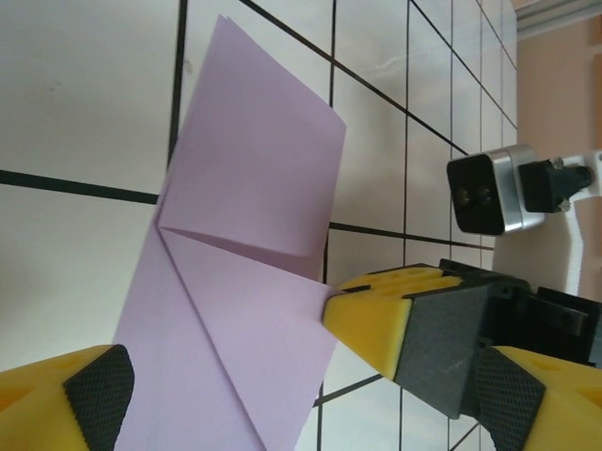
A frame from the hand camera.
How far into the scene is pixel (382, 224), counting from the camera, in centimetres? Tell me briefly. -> Depth: 26.6 centimeters.
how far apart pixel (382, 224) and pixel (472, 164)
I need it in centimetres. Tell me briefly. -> 8.6 centimeters
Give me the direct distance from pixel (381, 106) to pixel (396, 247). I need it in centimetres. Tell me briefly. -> roughly 10.4 centimeters
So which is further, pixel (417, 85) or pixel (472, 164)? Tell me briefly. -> Pixel (417, 85) sits farther back.
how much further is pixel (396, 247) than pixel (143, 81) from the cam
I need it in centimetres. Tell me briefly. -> 14.5 centimeters behind.
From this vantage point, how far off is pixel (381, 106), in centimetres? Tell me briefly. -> Maybe 26.8 centimeters.
